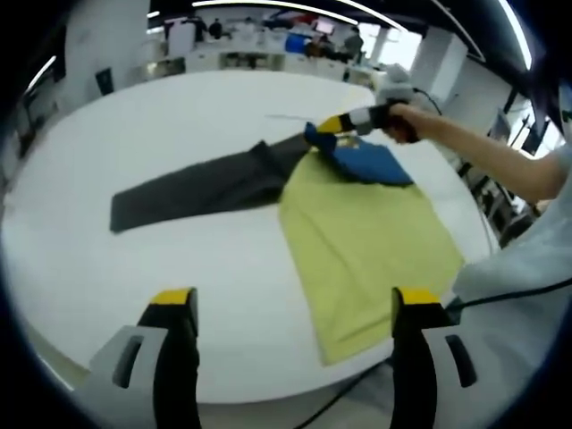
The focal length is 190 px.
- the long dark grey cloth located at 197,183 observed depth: 287 mm.
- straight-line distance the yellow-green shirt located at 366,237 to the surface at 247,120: 393 mm.
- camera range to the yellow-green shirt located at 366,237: 285 mm.
